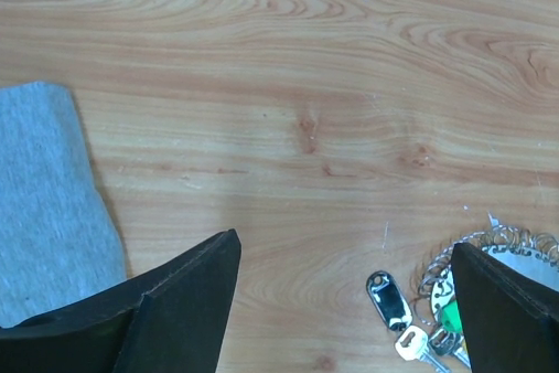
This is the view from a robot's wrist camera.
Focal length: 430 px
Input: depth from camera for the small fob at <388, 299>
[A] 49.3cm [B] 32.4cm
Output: B
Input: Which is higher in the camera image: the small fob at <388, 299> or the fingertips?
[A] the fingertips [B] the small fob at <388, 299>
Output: A
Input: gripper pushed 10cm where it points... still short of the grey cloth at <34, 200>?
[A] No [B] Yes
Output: A
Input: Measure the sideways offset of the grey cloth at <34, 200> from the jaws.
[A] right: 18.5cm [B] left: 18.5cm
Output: B
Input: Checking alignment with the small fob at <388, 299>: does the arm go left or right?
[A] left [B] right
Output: B
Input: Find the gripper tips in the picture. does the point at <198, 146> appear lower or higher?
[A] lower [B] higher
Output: B
